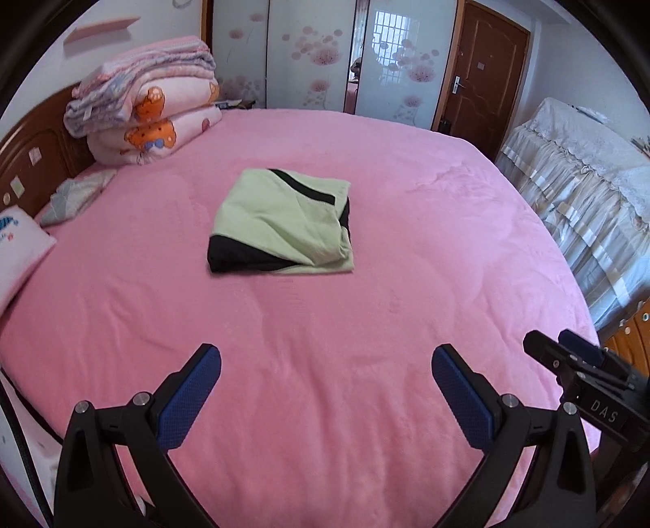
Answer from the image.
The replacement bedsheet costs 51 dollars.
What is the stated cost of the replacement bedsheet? The replacement bedsheet costs 51 dollars.
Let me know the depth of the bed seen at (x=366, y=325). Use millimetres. 385 millimeters.
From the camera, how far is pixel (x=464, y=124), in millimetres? 2134 millimeters.
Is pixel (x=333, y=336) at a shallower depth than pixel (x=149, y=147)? Yes.
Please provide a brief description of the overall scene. The photo shows a bedroom in which a folded light green and black cloth item lies on a large pink surface. Folded bedding is stacked near a wooden headboard, and frosted panels with floral designs and a brown door stand in the background. Black gripper arms with blue pads extend into the foreground.
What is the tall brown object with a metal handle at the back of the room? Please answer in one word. Door
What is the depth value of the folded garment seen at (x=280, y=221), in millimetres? 469 millimeters.
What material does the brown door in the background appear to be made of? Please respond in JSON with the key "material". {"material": "wood"}
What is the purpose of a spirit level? A spirit level is used to check whether a surface is perfectly horizontal or vertical.
